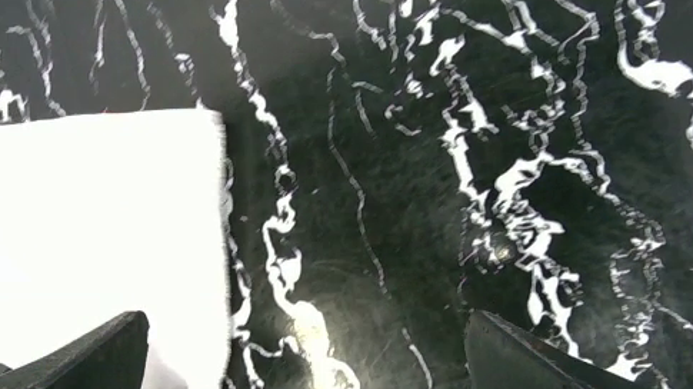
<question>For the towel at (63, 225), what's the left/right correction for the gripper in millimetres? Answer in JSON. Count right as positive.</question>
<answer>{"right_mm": -171}</answer>
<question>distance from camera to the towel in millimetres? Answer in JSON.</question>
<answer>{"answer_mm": 389}</answer>
